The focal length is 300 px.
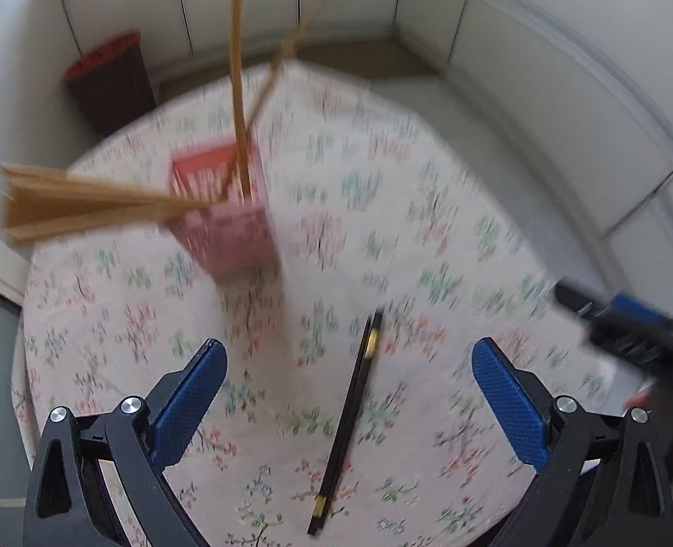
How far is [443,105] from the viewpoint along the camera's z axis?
0.799 m

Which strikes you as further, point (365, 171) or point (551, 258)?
point (551, 258)

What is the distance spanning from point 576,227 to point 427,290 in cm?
66.8

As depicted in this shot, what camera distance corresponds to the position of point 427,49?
85.3 cm

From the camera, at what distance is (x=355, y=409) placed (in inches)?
8.82

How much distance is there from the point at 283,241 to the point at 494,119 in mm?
834

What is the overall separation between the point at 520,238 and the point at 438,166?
5.17 inches

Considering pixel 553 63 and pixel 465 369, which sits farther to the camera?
pixel 553 63

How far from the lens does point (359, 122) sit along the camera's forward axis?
1.187ft

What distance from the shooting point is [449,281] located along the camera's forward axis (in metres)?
0.275

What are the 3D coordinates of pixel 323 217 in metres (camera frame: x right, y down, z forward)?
(-0.014, -0.056, 0.299)

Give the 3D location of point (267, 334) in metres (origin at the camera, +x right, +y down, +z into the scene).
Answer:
(-0.059, 0.053, 0.251)

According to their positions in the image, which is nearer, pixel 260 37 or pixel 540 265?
pixel 540 265

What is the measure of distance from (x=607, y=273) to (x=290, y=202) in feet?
2.574

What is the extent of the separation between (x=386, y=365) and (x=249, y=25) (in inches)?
45.26

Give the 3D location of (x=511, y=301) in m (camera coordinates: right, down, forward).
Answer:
(0.175, 0.031, 0.267)

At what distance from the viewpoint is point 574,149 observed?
0.506m

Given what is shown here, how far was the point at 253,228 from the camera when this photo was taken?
21.0 cm

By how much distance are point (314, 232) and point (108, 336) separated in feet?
0.797

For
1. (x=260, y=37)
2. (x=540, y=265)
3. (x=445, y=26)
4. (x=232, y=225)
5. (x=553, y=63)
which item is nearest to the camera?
(x=232, y=225)

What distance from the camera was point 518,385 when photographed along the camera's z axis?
7.5 cm

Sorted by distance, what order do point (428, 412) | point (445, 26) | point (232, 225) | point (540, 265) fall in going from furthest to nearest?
point (445, 26) > point (540, 265) > point (428, 412) > point (232, 225)

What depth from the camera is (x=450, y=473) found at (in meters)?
0.203
